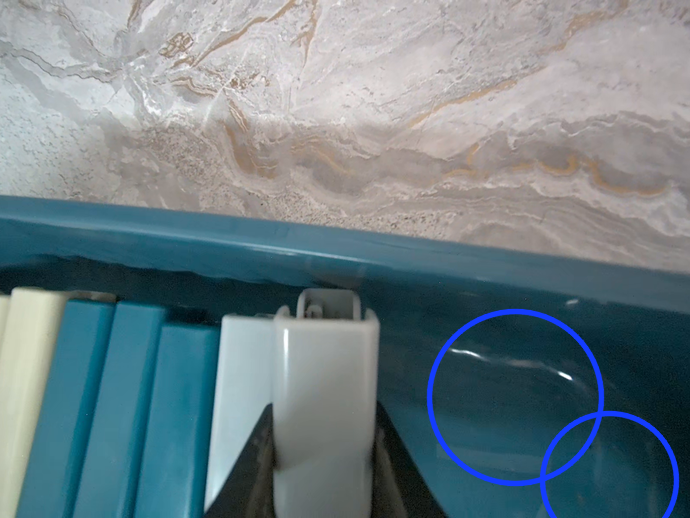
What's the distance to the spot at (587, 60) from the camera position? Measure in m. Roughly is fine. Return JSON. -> {"answer_m": 0.14}
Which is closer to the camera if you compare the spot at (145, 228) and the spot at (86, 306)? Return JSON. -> {"answer": "spot at (145, 228)"}
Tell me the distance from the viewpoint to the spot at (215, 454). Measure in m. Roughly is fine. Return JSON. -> {"answer_m": 0.10}
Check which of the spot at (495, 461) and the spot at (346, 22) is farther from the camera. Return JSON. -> {"answer": "spot at (346, 22)"}
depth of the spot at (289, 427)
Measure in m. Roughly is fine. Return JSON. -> {"answer_m": 0.08}
